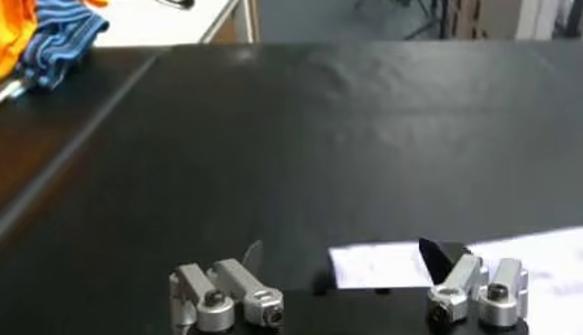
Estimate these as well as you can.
Query: From this vantage point, how far off is the spot at pixel [426, 31]? No need to be exact.
Result: 2609 mm
Query: How far is the spot at pixel [556, 202] from me, looking through this camera? No need to be exact.
Result: 321 mm
Query: So how far is the spot at pixel [426, 31] from the spot at pixel [155, 313]? No need to be exact.
Result: 2686 mm
Query: Estimate depth: the spot at pixel [276, 120]. No need to be exact.
Result: 448 mm
Query: Which is more close to camera, the spot at pixel [25, 61] or the spot at pixel [208, 250]?
Result: The spot at pixel [208, 250]
